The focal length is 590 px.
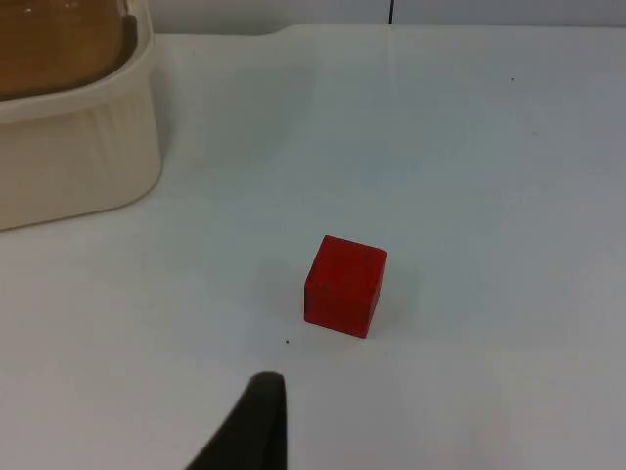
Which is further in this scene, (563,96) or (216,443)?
(563,96)

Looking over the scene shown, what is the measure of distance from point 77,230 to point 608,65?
596 mm

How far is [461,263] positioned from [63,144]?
1.060 feet

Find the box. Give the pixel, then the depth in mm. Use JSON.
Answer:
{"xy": [68, 147], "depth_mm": 454}

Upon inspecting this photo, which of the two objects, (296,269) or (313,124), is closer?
(296,269)

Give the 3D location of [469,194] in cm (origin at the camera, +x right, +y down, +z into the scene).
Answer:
(14.2, -5.2, 54.1)

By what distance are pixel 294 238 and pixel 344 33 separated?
340 millimetres

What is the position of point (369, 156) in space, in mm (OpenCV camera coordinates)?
(56, -93, 577)

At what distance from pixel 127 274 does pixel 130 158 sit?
9.8 centimetres

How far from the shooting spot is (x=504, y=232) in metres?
0.511

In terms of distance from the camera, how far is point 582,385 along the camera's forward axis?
0.416 m

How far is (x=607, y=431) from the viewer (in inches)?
15.52

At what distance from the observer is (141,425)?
0.394 metres

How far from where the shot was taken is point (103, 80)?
426 millimetres

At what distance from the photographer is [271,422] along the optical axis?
3.64 inches

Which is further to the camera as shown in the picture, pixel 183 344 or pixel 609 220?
pixel 609 220

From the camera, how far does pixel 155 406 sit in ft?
1.323

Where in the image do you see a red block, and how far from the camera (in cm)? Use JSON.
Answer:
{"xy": [344, 284], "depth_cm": 41.0}

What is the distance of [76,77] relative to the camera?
0.424m
